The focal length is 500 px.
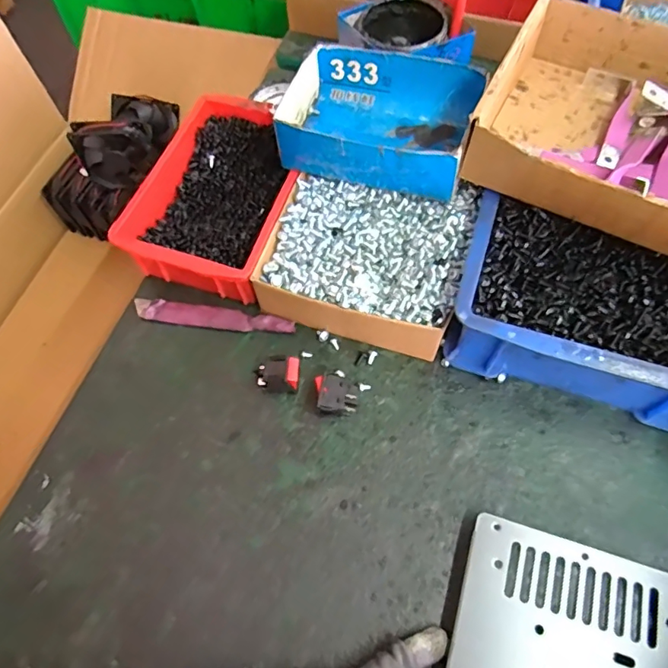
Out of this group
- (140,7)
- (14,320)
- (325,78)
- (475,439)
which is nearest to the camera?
(475,439)

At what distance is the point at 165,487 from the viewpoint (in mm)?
383

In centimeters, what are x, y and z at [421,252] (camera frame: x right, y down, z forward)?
(7.1, -6.6, 40.7)

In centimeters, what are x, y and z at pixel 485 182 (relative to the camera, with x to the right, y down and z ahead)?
(11.7, -11.7, 38.7)

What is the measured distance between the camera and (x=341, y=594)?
1.136 feet

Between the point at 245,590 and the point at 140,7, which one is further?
the point at 140,7

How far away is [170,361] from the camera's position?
0.428 meters

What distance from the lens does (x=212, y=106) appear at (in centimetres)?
49.5

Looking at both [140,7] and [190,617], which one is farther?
[140,7]

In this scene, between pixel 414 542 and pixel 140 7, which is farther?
pixel 140 7

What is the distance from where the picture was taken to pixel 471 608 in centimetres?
32.6

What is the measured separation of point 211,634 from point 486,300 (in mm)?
302

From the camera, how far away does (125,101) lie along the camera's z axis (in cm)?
69.0

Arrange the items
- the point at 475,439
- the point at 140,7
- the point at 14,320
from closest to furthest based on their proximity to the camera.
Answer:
the point at 475,439 → the point at 14,320 → the point at 140,7

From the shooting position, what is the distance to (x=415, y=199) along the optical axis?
435 millimetres

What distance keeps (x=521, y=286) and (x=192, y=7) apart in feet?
2.272

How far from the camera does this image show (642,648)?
12.48 inches

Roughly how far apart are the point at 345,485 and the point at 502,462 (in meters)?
0.123

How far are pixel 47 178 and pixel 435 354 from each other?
639mm

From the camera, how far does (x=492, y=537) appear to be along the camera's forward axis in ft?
1.142

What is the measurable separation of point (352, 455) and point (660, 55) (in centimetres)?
41.7

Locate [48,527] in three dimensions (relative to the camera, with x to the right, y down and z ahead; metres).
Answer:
(-0.213, 0.144, 0.373)

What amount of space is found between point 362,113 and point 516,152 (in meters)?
0.181
